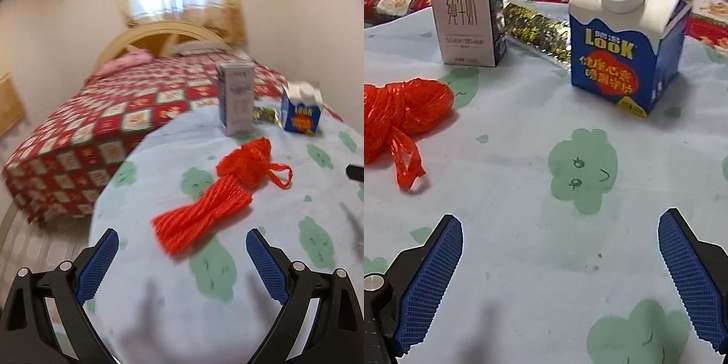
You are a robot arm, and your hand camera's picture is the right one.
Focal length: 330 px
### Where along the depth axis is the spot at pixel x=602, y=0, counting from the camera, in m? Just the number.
0.185

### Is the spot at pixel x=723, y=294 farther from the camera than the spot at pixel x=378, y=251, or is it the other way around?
spot at pixel x=378, y=251

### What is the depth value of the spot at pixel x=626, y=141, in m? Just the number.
0.220

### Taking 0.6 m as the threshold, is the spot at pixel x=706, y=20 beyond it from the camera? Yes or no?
no

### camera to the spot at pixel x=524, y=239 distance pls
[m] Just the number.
0.179

